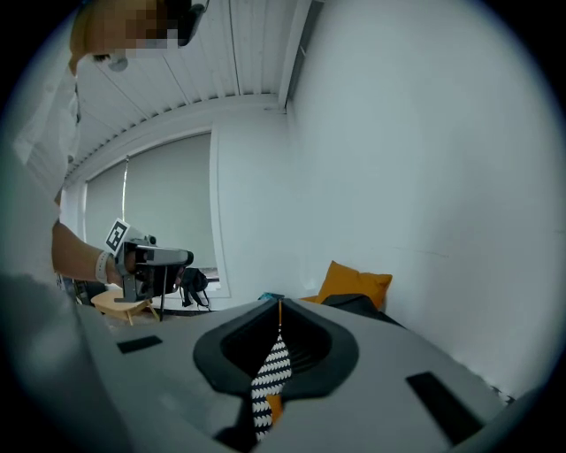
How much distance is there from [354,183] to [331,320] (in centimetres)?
70.2

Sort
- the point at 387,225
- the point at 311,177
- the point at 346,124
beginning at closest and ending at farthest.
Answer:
the point at 387,225 → the point at 346,124 → the point at 311,177

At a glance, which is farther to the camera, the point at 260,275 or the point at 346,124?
the point at 260,275

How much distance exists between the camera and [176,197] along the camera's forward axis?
1.431 meters

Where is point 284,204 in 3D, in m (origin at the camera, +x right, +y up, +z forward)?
(0.007, 0.262, 1.458)

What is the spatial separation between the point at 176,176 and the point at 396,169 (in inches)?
85.60

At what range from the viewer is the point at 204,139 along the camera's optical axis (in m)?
1.479

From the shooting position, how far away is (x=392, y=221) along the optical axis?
1.378 ft

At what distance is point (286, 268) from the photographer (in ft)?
4.781

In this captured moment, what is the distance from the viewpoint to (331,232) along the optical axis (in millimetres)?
891

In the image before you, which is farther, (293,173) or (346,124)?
(293,173)

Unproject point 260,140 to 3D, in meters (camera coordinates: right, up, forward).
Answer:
(-0.282, 1.077, 1.443)

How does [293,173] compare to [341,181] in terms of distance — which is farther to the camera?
[293,173]

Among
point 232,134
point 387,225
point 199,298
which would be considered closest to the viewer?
point 387,225

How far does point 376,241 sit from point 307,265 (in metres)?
0.947

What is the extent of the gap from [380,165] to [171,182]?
2167mm

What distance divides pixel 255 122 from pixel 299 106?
0.591 metres

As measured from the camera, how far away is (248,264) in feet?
4.645

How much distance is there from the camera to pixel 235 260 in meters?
1.403

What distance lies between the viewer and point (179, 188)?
1438 millimetres

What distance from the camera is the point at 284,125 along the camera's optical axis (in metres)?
1.482

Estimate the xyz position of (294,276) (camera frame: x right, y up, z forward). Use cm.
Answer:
(11.8, -54.4, 146.3)

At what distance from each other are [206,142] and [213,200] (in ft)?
2.972
